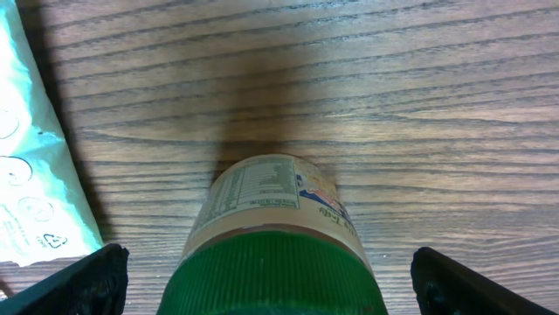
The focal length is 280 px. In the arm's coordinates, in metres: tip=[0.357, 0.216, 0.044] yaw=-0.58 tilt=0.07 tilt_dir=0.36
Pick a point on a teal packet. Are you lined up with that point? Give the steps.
Teal packet: pixel (49, 231)
Spot straight below the gripper: (272, 190)
Offset right in the image ~ -0.098 m
Offset up in the image ~ -0.008 m
Image right, in the arm's axes = (cos(yaw), sin(yaw)) = (cos(-0.58), sin(-0.58)) = (0.836, -0.548)
Image up, in the arm's axes = (-sin(yaw), cos(yaw)) = (0.548, 0.836)
Move = offset right * image right + offset up * image up = -0.098 * (0.836, -0.548) + (-0.008) * (0.548, 0.836) = (-0.086, 0.047) m
Goal = tip + move = (0.357, 0.216) + (-0.086, 0.047) = (0.271, 0.263) m
Distance to move = sqrt((-0.086)**2 + 0.047**2) = 0.098 m
Lined up (within 0.02 m)? 0.098 >= 0.02, so no
